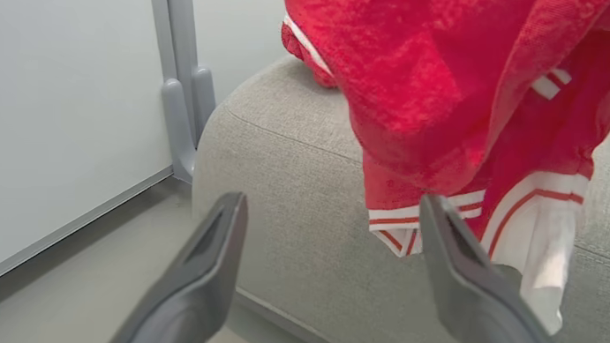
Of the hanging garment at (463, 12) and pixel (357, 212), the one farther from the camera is pixel (357, 212).
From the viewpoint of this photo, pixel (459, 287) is 8.2 centimetres away.
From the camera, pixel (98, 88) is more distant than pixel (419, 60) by 46.9 centimetres.
